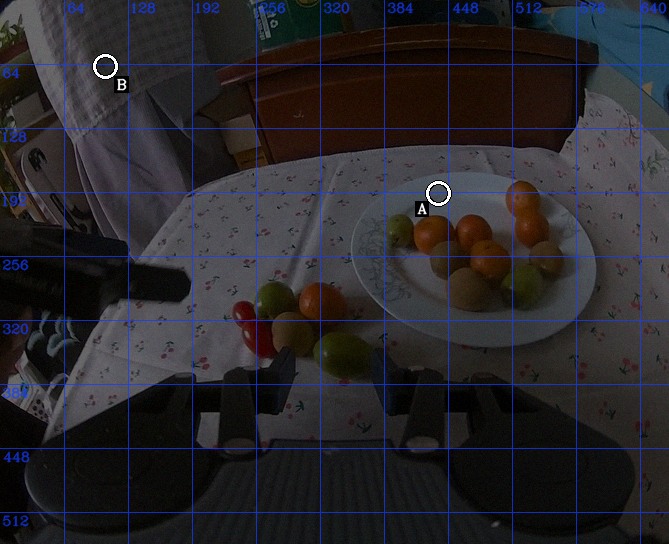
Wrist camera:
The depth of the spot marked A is 29 cm.
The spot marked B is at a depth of 36 cm.
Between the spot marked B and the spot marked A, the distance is 62 cm.
